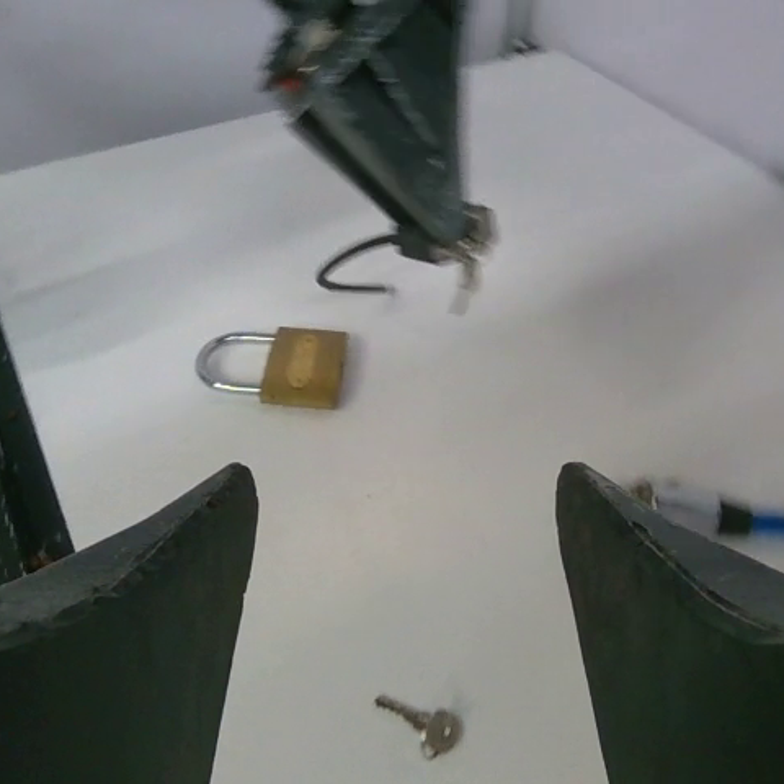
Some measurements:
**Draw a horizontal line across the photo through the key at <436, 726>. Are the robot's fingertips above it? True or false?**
True

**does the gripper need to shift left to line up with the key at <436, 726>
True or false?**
False

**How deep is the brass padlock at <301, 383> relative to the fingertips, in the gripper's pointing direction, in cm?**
Around 21.6cm

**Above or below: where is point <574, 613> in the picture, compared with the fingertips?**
Below

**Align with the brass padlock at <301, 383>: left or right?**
Left

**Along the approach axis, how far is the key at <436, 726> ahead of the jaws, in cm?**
Around 0.8cm

